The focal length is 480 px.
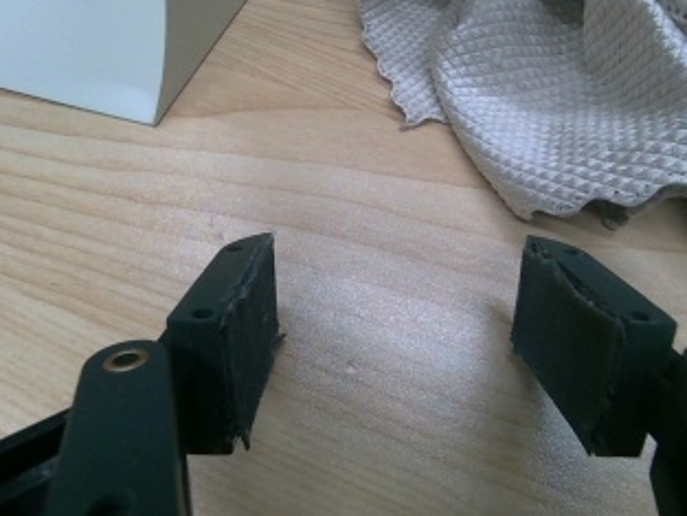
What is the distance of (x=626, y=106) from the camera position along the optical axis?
0.121 metres

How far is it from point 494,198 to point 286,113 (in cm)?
6.5

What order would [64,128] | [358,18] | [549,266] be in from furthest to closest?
[358,18], [64,128], [549,266]

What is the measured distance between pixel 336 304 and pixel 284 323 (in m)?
0.013

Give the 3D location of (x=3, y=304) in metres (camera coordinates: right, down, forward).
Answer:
(-0.080, 0.011, 0.114)

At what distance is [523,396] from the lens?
0.334 ft

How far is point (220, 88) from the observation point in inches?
5.81

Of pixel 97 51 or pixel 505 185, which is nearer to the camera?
pixel 505 185

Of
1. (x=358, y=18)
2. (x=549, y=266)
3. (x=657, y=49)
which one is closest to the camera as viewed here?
(x=549, y=266)

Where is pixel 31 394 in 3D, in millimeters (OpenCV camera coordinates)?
(-67, 29, 103)

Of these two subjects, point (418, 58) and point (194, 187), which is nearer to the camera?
point (194, 187)

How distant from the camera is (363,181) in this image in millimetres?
129

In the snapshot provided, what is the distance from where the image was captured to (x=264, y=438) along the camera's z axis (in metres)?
0.098

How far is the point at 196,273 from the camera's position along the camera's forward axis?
0.383ft

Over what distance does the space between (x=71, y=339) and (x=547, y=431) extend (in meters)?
0.107

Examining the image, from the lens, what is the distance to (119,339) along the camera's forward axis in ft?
0.358

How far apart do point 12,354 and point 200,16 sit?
0.110 metres

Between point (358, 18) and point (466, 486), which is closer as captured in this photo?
point (466, 486)

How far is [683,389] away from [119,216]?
125 millimetres

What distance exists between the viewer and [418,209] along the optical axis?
0.124 m

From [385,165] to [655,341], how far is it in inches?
3.24

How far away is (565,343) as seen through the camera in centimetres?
7.9

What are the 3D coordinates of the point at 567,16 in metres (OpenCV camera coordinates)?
(0.066, -0.071, 0.136)
